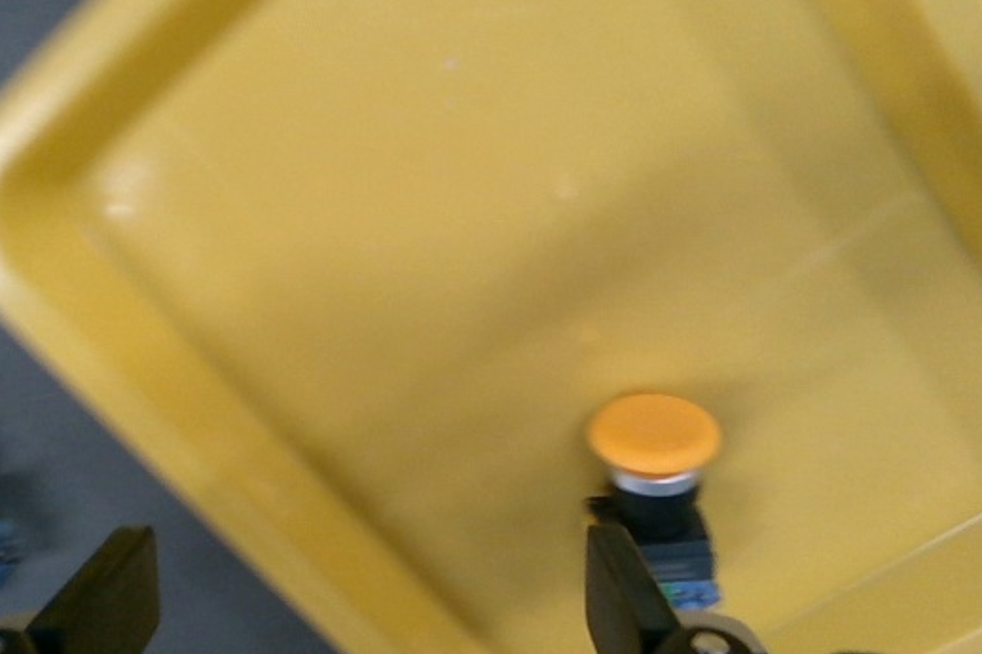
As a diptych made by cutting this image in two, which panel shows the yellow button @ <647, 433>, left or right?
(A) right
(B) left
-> A
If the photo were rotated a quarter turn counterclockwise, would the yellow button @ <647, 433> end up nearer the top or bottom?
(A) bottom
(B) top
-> B
